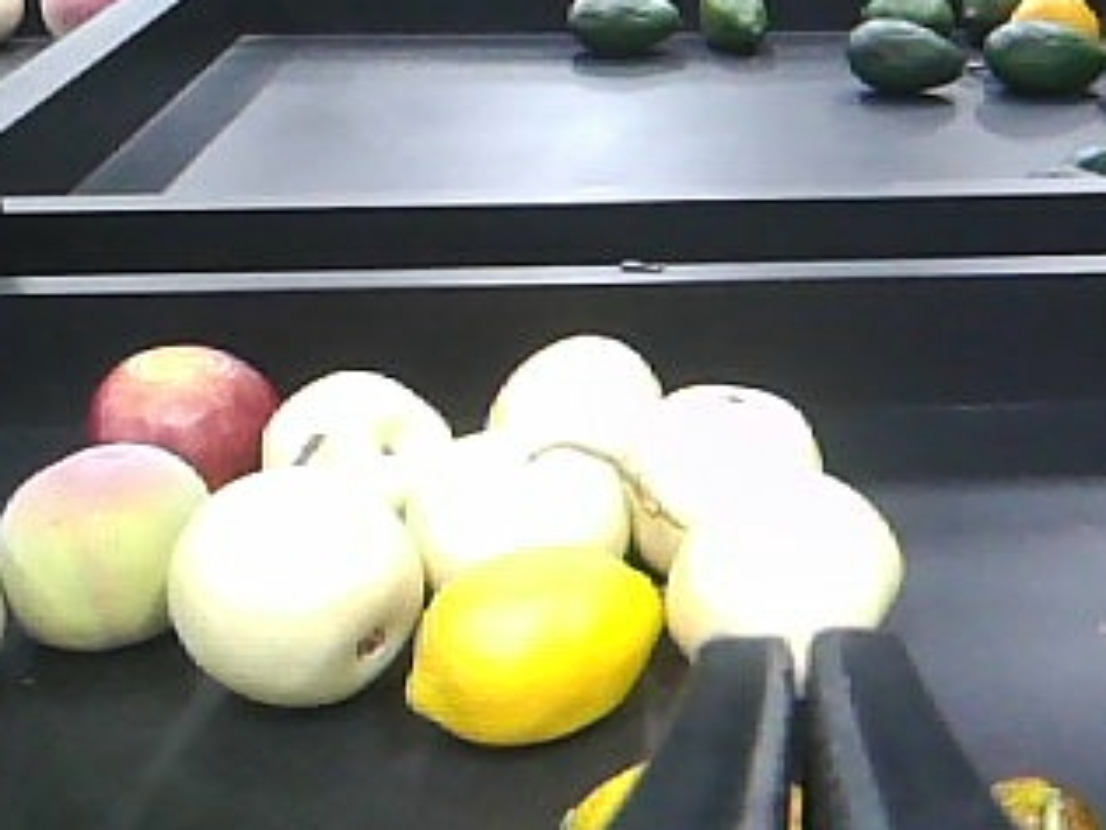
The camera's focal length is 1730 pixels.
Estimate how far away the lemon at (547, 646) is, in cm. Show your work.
Actual size: about 8.0 cm
Endpoints: (418, 646), (652, 646)
Size in pixels = 652 - 418 = 234 px
Depth = focal length * actual size / size in pixels = 1730 * 8.0 / 234 = 59.1 cm
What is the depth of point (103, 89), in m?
1.206
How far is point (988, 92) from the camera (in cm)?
139.9
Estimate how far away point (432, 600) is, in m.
0.646
